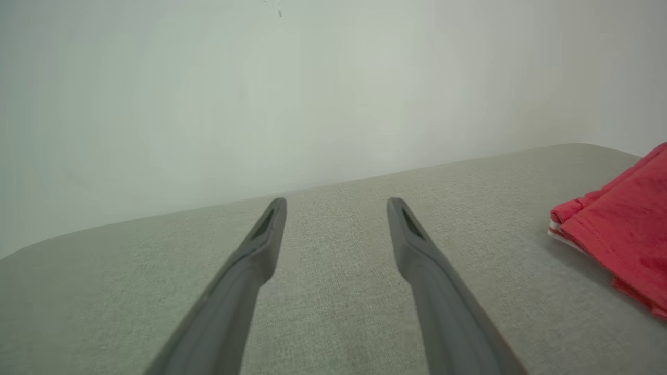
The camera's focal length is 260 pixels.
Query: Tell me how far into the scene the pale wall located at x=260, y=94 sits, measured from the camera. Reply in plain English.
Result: That's 446 mm.
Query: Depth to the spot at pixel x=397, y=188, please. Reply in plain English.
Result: About 343 mm.
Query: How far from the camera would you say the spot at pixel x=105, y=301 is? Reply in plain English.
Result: Roughly 204 mm from the viewpoint.
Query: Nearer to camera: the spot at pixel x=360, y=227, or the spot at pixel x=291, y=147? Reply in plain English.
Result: The spot at pixel x=360, y=227 is closest.
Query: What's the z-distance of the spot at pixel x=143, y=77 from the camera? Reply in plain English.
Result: The spot at pixel x=143, y=77 sits about 395 mm away.
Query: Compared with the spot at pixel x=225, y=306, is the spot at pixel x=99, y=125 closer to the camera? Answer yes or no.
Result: No.
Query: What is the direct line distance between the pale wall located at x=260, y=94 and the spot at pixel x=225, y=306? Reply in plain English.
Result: That's roughly 436 mm.
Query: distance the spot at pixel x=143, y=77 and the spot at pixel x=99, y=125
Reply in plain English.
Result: Somewhere around 110 mm.
